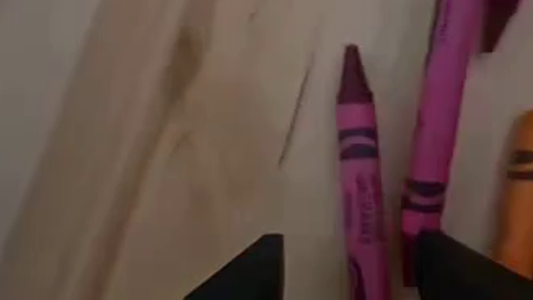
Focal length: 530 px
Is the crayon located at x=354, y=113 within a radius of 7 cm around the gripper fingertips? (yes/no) yes
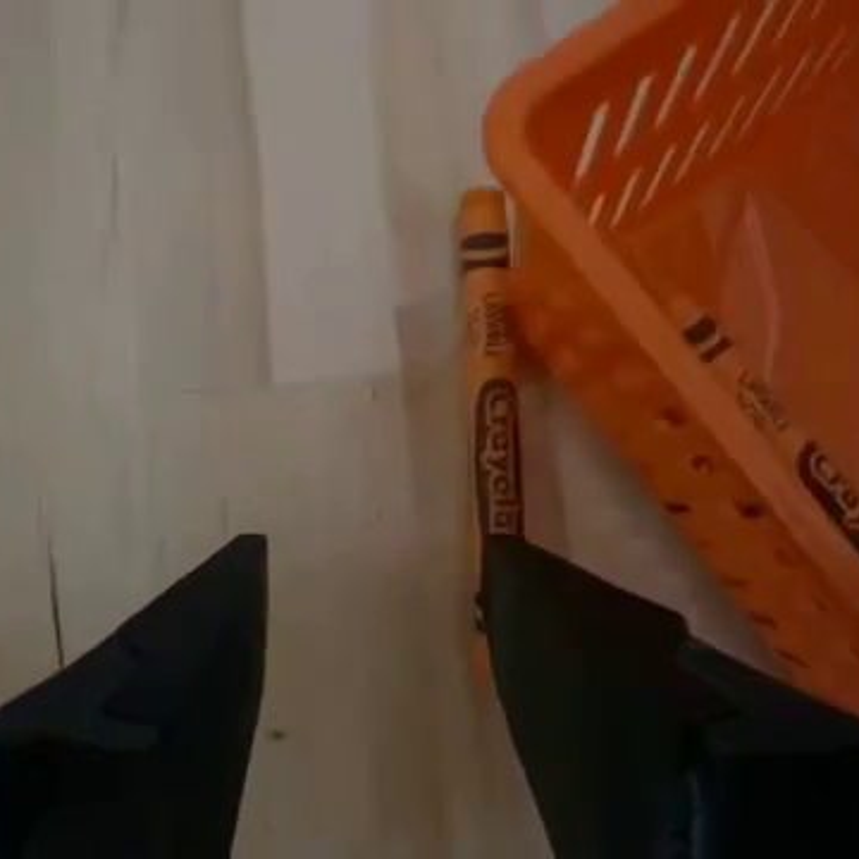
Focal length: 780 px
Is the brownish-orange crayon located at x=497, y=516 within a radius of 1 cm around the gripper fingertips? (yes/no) no
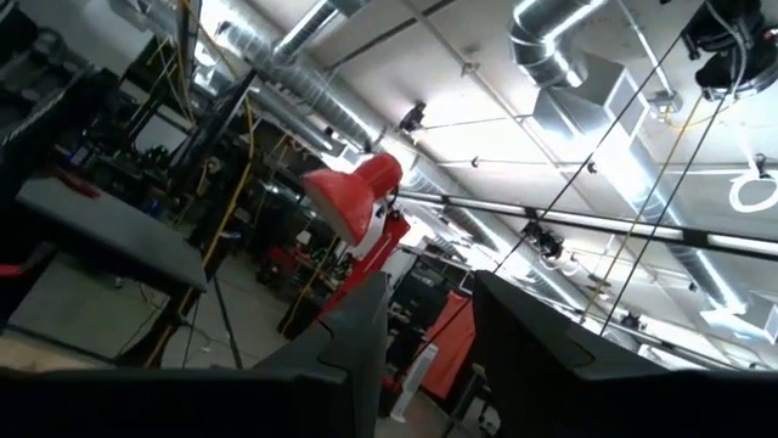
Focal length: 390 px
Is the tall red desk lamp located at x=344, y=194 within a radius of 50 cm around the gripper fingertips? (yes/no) yes
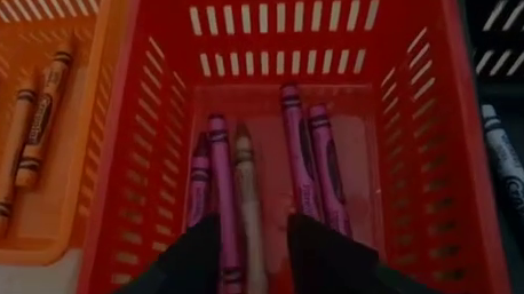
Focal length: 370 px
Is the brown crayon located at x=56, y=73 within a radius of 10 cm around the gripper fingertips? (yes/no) no
